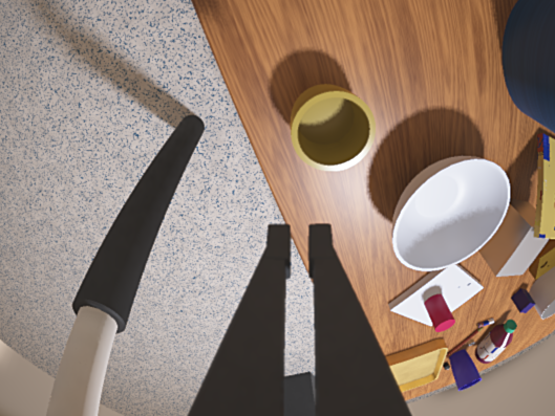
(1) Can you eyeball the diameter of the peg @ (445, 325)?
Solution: 3.2 cm.
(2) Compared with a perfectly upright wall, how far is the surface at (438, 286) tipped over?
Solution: 90°.
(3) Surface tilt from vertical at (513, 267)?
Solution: 90°.
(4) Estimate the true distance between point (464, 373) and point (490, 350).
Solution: 8.2 cm.
